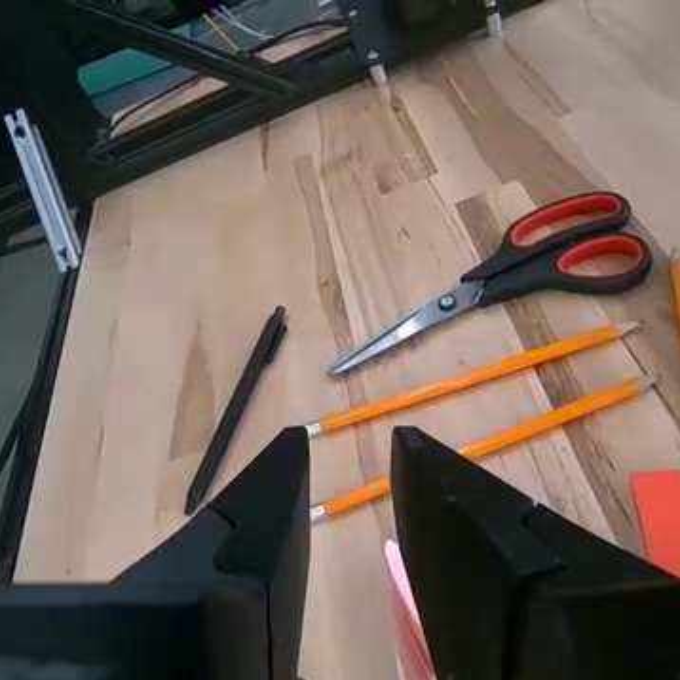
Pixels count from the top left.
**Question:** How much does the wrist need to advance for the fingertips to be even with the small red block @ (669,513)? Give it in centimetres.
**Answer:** That'd be 10.8 cm.

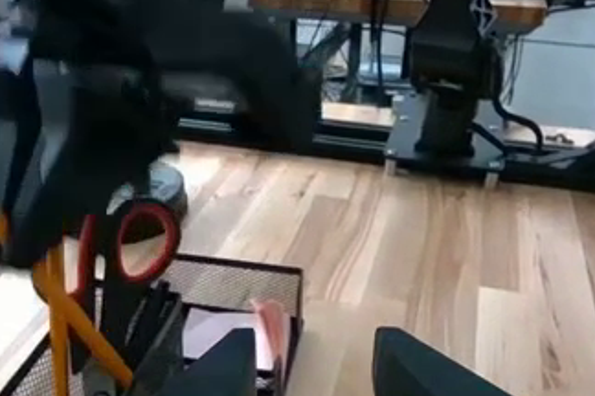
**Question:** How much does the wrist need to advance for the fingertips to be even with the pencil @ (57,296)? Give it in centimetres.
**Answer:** That'd be 13.2 cm.

